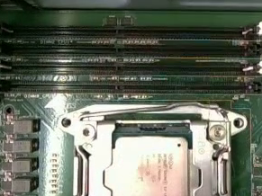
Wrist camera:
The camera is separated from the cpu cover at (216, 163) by 187 millimeters.
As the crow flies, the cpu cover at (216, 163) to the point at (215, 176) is 7 millimeters.
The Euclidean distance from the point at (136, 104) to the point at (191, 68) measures 36 millimeters.
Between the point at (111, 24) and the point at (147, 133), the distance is 63 millimeters.
